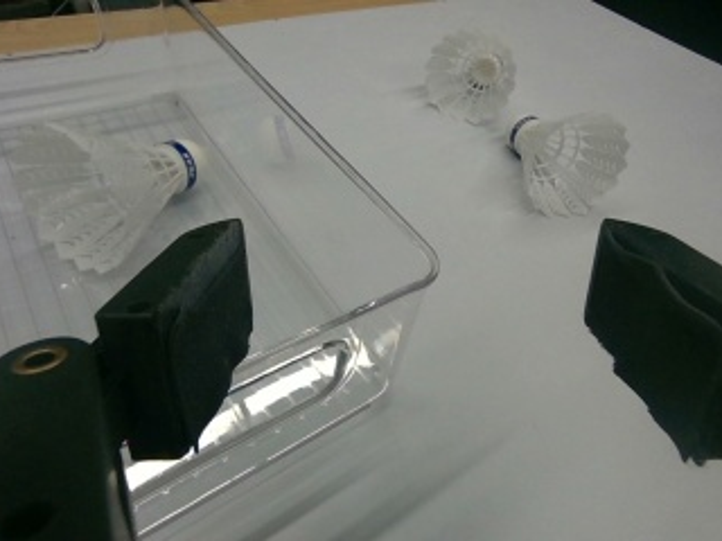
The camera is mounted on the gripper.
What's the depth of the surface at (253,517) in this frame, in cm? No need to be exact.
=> About 17 centimeters.
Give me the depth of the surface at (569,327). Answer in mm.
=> Roughly 239 millimeters from the viewpoint.
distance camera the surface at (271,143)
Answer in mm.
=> Estimated at 229 millimeters.
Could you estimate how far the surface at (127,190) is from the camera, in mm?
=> It's about 212 millimeters away.
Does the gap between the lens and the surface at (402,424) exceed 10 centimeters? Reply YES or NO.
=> YES
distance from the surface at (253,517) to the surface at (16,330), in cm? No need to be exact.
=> Close to 12 centimeters.
